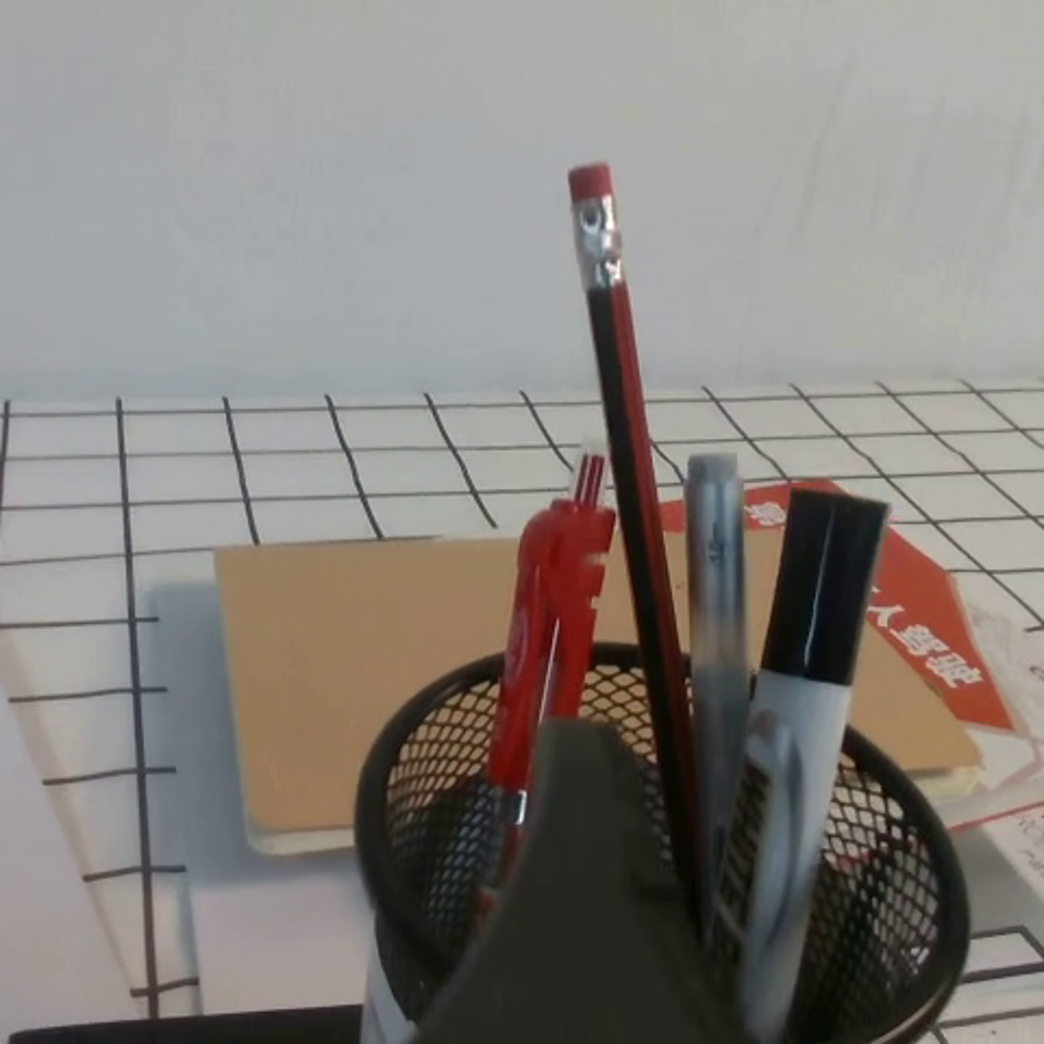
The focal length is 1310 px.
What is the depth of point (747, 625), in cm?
22.8
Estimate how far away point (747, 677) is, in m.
0.226
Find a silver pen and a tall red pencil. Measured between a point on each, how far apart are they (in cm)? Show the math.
Silver pen: pixel (721, 662), depth ≈ 22.6 cm
Tall red pencil: pixel (590, 183), depth ≈ 21.5 cm
Offset in the image plane ≈ 8.3 cm
Depth offset = 22.6 - 21.5 = 1.1 cm
Total distance = sqrt(offset in the image plane^2 + depth offset^2) = sqrt(8.3^2 + 1.1^2) = 8.4 cm
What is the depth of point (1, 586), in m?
0.469
